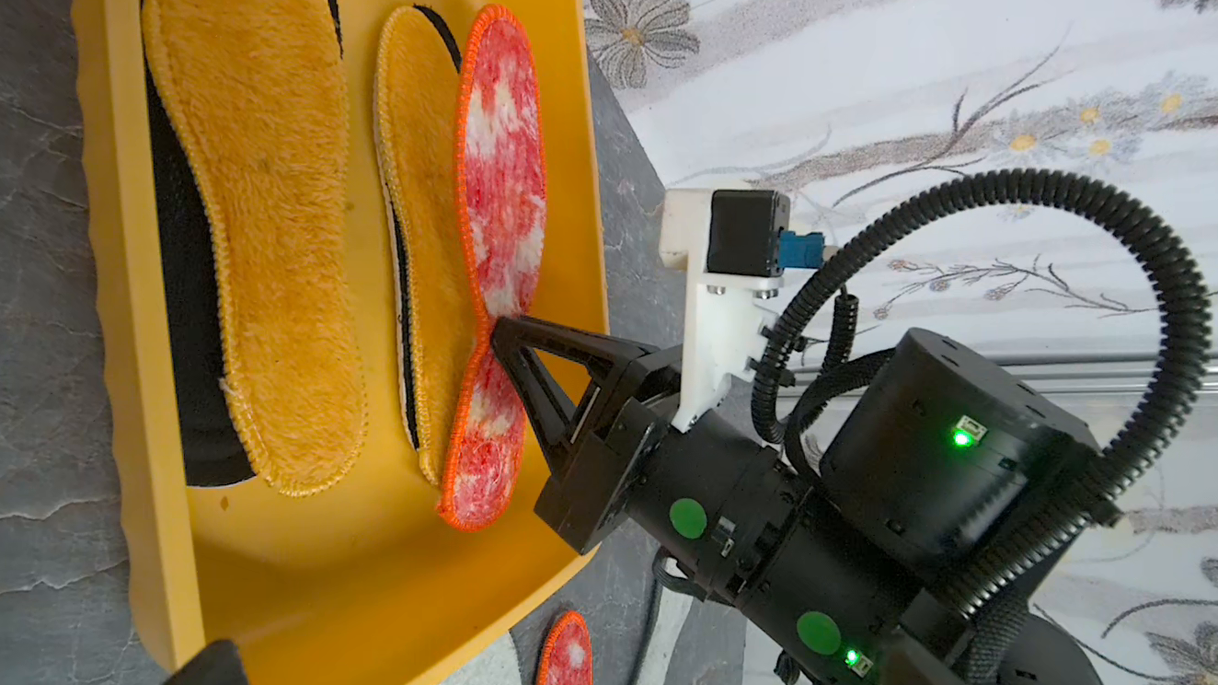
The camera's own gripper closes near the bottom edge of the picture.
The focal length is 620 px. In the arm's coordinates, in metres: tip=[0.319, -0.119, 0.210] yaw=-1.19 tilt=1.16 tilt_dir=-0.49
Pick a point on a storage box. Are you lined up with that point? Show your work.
Storage box: at (149, 354)
Going straight down, the gripper lands at: (28, 558)
Error right in the image ≈ -0.005 m, after correcting for the viewing angle (in raw pixels, the point is right of the landing spot)
Error up in the image ≈ 0.055 m
Image right, in the arm's axes = (cos(yaw), sin(yaw)) = (cos(-1.19), sin(-1.19)) = (0.372, -0.928)
Image up, in the arm's axes = (-sin(yaw), cos(yaw)) = (0.928, 0.372)
Move = error right × image right + error up × image up = -0.005 × (0.372, -0.928) + 0.055 × (0.928, 0.372) = (0.049, 0.025) m
Target = tip + move = (0.319, -0.119) + (0.049, 0.025) = (0.368, -0.094) m
Distance to move = √(0.049² + 0.025²) = 0.055 m
Lined up (within 0.02 m)? 0.055 ≥ 0.02, so no
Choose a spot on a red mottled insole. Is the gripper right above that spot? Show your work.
Red mottled insole: at (500, 162)
Going straight down, the gripper lands at: (28, 558)
Error right in the image ≈ 0.130 m
Error up in the image ≈ 0.153 m
Image right, in the arm's axes = (cos(yaw), sin(yaw)) = (cos(-1.19), sin(-1.19)) = (0.372, -0.928)
Image up, in the arm's axes = (-sin(yaw), cos(yaw)) = (0.928, 0.372)
Move = error right × image right + error up × image up = 0.130 × (0.372, -0.928) + 0.153 × (0.928, 0.372) = (0.190, -0.064) m
Target = tip + move = (0.319, -0.119) + (0.190, -0.064) = (0.509, -0.183) m
Distance to move = √(0.190² + (-0.064)²) = 0.200 m
Lined up (within 0.02 m)? 0.200 ≥ 0.02, so no
